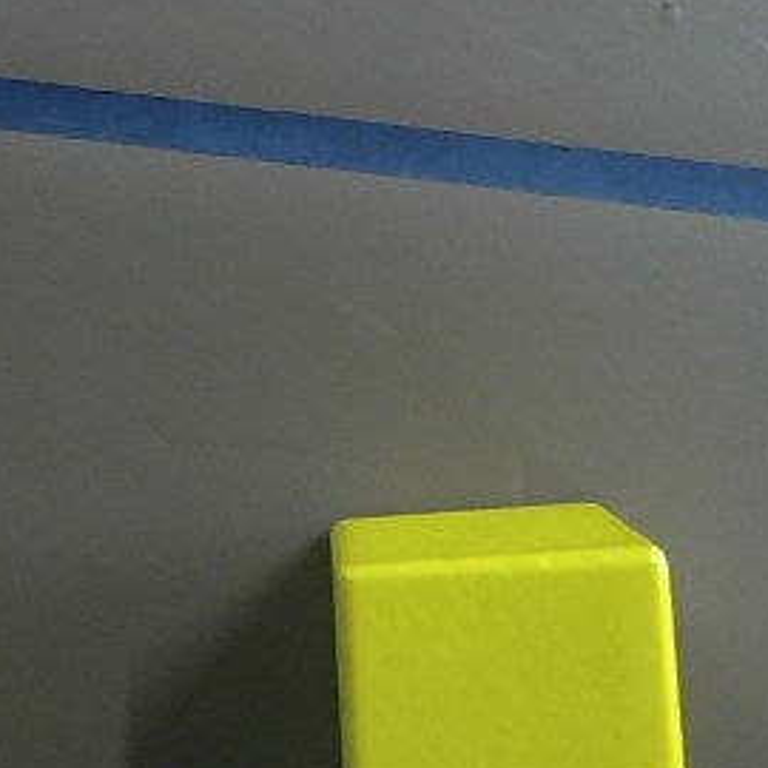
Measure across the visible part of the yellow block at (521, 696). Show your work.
Physical size ~ 4.9 cm
Edge pixels: (343, 708), (675, 686)
Apparent size = sqrt((675 - 343)**2 + (708 - 686)**2) = 333 px
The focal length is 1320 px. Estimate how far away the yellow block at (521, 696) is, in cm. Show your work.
Depth = focal length * physical size / apparent size = 1320 * 4.9 / 333 = 19.4 cm
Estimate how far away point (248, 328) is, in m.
0.245
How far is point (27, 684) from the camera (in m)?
0.238
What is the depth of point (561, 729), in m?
0.193
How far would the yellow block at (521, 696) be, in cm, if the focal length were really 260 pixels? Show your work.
Depth = focal length * physical size / apparent size = 260 * 4.9 / 333 = 3.8 cm
